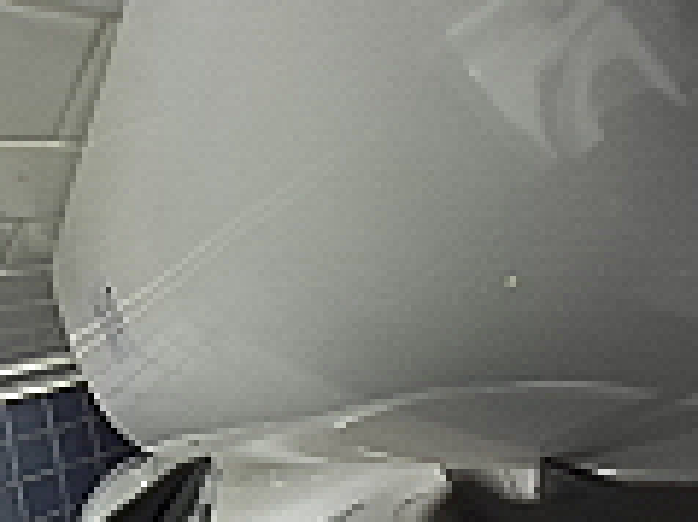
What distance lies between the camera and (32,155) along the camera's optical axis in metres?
0.250

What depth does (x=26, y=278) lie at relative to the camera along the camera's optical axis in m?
0.361

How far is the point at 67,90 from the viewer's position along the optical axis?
0.715 feet

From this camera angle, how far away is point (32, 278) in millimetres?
363

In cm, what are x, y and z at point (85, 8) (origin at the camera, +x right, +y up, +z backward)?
(-9.8, 9.4, -18.6)

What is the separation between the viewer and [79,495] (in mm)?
626

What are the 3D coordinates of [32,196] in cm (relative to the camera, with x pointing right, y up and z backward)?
(-18.0, 3.7, -28.0)

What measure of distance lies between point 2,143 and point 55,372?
0.487 m

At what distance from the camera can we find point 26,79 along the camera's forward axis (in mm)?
206

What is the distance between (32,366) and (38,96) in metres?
0.479

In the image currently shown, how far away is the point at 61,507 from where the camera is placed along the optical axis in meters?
0.608

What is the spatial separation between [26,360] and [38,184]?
1.229 feet

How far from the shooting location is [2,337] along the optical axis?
0.457m
